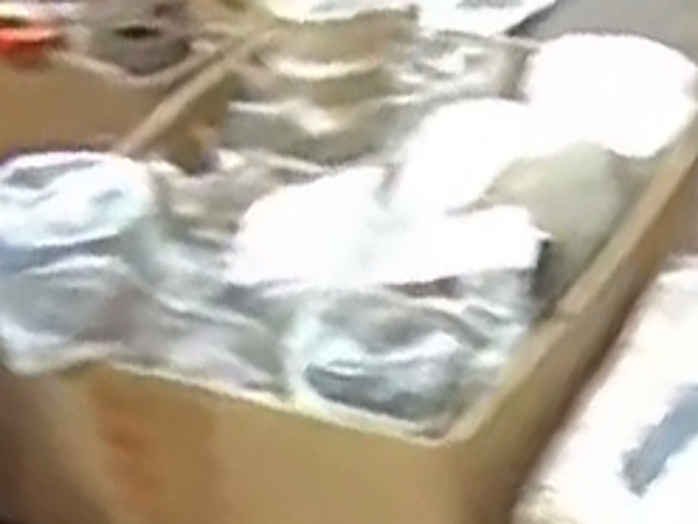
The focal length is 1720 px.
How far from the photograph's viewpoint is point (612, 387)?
27.67 inches

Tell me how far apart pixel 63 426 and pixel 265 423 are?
0.101 metres

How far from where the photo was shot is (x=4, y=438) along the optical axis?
0.710 metres

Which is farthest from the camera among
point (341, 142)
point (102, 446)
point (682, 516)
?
point (341, 142)

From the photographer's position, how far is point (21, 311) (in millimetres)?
679

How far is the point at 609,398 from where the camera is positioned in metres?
0.697

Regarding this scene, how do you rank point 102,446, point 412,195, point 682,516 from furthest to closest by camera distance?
point 412,195 → point 102,446 → point 682,516

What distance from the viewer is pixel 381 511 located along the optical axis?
639 millimetres

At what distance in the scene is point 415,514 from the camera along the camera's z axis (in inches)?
25.05

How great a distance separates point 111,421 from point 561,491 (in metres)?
0.176

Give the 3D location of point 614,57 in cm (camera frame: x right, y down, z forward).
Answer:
(12.7, -9.8, 83.0)

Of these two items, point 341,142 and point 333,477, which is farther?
point 341,142

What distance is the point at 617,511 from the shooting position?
62.9cm

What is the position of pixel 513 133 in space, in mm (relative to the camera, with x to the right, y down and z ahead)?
(77, -60, 806)

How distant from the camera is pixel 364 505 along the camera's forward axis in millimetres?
641

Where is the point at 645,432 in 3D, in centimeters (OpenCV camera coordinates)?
(11.3, 6.5, 66.5)

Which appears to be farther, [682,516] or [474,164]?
[474,164]

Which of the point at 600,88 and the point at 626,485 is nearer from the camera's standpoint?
the point at 626,485

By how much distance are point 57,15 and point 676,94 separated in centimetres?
35.4

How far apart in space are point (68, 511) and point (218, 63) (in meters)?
0.272

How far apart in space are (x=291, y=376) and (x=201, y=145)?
0.729ft

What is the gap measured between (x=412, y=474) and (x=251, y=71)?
319mm

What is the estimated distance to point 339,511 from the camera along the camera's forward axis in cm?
64.8
